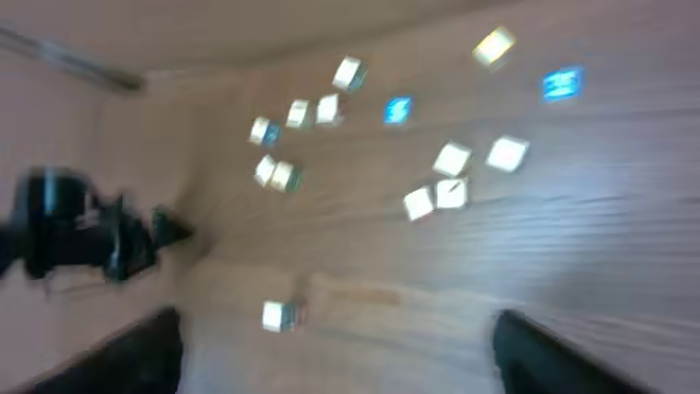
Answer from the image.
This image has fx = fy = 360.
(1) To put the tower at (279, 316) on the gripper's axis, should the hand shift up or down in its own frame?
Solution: down
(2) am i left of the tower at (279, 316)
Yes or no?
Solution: no
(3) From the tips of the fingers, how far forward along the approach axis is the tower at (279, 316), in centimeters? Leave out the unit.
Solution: 31.4
